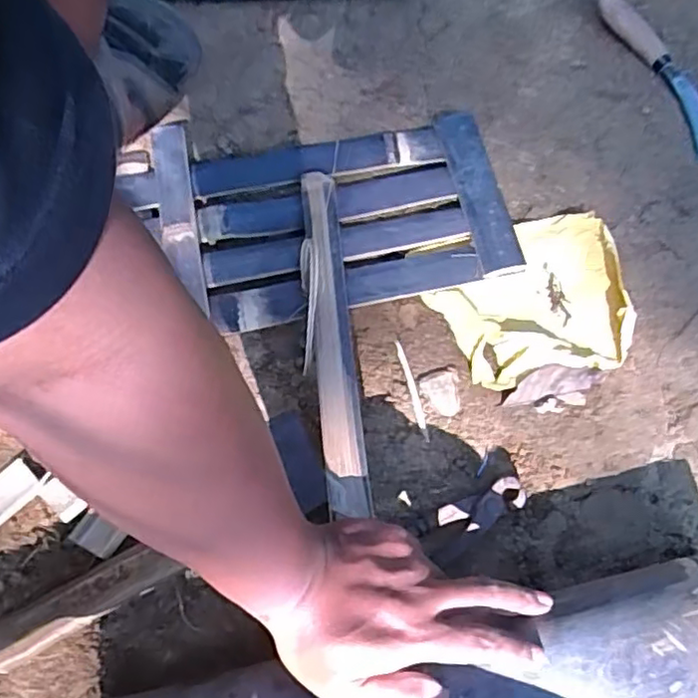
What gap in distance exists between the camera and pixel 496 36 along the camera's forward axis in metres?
0.702

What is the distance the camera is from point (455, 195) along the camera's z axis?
1.966ft

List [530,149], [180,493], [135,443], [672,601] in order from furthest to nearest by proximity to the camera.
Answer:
1. [530,149]
2. [672,601]
3. [180,493]
4. [135,443]

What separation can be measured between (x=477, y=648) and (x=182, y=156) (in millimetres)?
496

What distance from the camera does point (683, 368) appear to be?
0.528m

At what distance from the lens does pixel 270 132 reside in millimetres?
651

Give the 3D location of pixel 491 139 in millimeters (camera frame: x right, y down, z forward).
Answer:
(142, -202, 647)

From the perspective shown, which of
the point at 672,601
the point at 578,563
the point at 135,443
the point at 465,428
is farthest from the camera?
the point at 465,428

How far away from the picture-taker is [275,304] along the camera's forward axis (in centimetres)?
55.9

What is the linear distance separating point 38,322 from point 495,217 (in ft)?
1.508

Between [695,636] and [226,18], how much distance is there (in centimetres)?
71.5

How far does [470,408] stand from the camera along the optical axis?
53.4 cm

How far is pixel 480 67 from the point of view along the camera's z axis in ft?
2.263

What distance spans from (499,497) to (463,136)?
0.337 m

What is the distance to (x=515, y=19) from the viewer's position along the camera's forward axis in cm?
71.2

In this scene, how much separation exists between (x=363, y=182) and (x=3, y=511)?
0.416 meters

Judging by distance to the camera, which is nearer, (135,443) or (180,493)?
(135,443)

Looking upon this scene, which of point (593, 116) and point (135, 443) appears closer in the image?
point (135, 443)

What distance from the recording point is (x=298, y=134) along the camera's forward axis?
0.649 m

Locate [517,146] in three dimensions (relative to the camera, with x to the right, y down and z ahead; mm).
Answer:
(165, -193, 636)

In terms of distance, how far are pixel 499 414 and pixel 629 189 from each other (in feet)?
0.835

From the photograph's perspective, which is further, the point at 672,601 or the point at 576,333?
the point at 576,333

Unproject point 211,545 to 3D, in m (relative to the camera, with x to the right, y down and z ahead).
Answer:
(-0.062, 0.091, 0.288)
